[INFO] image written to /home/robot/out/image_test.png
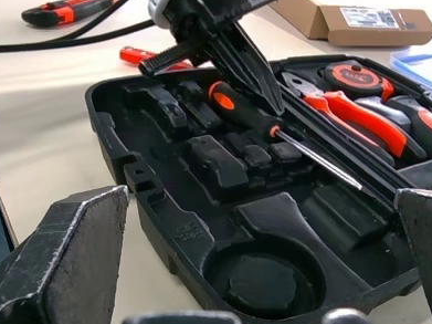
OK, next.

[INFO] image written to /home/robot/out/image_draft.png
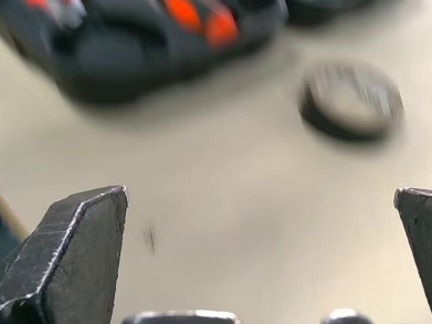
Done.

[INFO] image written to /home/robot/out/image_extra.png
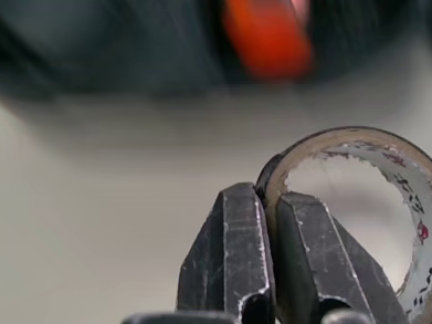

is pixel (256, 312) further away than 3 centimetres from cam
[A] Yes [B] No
A
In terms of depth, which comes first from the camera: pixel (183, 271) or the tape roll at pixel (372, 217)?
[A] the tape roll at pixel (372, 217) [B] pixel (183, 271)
B
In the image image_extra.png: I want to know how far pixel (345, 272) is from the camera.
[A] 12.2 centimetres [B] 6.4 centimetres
B
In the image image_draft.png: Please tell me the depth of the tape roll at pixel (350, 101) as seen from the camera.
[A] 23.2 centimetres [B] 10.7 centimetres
A
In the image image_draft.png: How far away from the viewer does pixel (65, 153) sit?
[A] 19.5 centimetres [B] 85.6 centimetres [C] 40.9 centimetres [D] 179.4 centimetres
A
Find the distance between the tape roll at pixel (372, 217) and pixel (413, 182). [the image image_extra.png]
1.5 centimetres.
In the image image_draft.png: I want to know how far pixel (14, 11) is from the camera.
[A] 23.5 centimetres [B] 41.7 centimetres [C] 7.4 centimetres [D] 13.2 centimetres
A
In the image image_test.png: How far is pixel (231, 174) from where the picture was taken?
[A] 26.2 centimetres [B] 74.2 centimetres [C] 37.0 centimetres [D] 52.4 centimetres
A
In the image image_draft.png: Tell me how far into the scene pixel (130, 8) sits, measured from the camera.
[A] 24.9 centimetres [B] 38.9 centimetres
A
